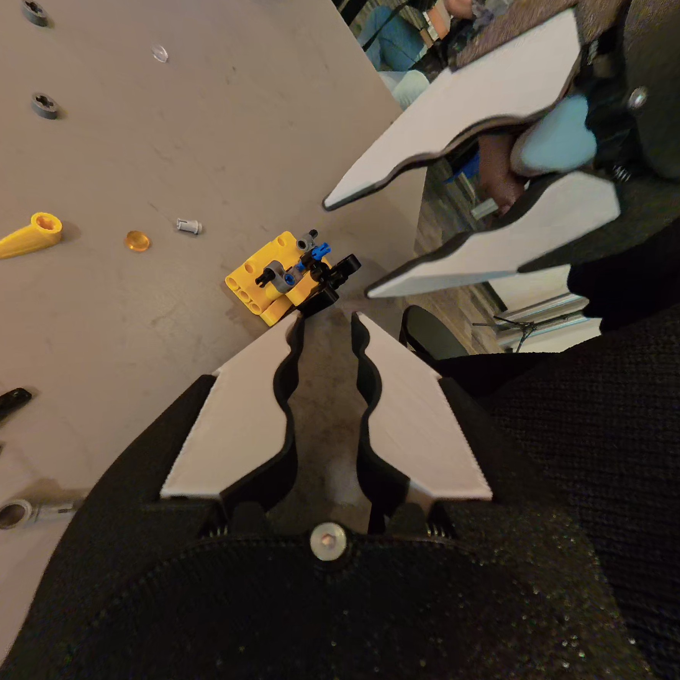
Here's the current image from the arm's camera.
Prompt: How far away from the viewer does pixel <102, 261> sit in centimeters? Roughly is fine. Spell it out.
Response: Eleven centimetres.

Prompt: How far away from the viewer does pixel <363, 141> sit in centimeters? Roughly is fine. Spell it out.
Response: Thirty-two centimetres.

Prompt: How far away from the viewer does pixel <356, 44> sit in centimeters? Roughly is fine. Spell it out.
Response: Thirty-nine centimetres.

Prompt: How far away from the viewer does pixel <67, 443> sit in centimeters? Roughly is fine. Spell it out.
Response: Nine centimetres.

Prompt: How far away from the viewer does pixel <106, 287> sit in centimeters? Roughly is fine. Spell it out.
Response: Eleven centimetres.

Prompt: How far away from the viewer does pixel <197, 486> sit in centimeters? Roughly is fine. Spell it out.
Response: Six centimetres.

Prompt: Where along the depth axis is pixel <433, 126>, counting from the camera in centimeters? Roughly is fine. Spell it out.
Response: Twelve centimetres.

Prompt: How far is it from pixel <356, 44> over to pixel <363, 141> in centimeters? Roughly is fine. Spell it out.
Response: Eighteen centimetres.

